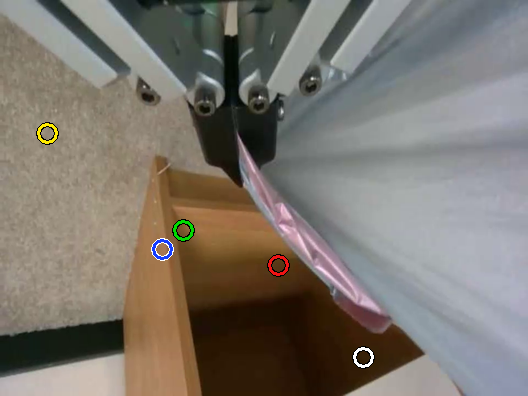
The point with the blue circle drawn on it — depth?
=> Roughly 0.336 m from the viewpoint.
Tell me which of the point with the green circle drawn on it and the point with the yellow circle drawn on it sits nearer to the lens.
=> The point with the yellow circle drawn on it sits closer.
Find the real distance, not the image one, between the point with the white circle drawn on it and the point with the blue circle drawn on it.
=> I get 0.425 m.
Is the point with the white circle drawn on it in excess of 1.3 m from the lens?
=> no
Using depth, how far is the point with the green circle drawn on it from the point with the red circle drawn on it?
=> The distance is about 0.218 m.
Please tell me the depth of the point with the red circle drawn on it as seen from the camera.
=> 0.533 m.
